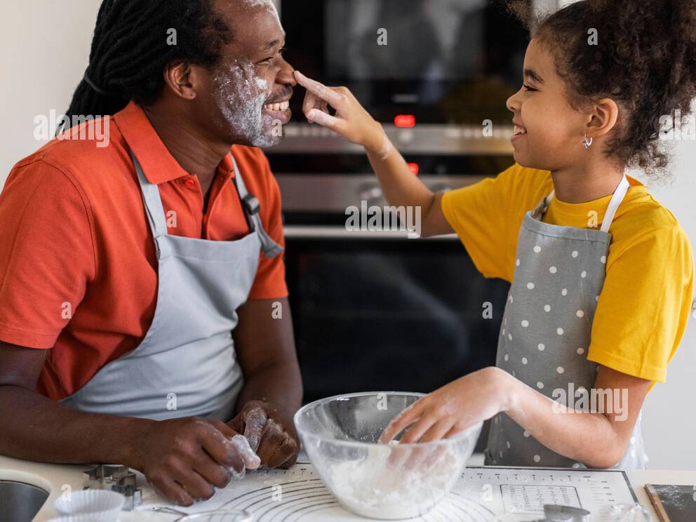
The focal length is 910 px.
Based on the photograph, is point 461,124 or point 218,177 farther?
point 461,124

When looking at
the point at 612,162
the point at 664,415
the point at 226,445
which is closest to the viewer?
the point at 226,445

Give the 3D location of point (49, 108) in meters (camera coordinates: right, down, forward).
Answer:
(-0.73, -0.37, 2.26)

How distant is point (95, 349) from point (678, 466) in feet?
4.97

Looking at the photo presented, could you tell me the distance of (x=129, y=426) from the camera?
107cm

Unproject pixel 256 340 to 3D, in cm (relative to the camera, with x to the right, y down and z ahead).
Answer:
(-15, 13, 151)

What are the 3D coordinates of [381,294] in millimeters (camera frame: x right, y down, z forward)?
(83, 82, 2243)

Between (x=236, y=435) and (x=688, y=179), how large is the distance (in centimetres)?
150

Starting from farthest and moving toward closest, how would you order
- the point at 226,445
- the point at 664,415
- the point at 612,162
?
1. the point at 664,415
2. the point at 612,162
3. the point at 226,445

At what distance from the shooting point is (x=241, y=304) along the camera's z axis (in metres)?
1.51

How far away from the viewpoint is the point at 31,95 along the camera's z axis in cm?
225

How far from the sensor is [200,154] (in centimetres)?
142

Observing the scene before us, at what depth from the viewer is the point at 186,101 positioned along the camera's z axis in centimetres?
140

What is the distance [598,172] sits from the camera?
1.29 metres

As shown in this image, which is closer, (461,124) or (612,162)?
(612,162)

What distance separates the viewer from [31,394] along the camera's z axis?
115 centimetres

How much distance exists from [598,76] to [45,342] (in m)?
0.82

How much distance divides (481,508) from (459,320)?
50.4 inches

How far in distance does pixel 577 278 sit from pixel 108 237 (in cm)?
64

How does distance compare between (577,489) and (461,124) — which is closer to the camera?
(577,489)

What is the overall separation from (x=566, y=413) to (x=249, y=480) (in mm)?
376

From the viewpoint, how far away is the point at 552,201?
138 cm

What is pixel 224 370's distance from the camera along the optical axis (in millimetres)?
1430
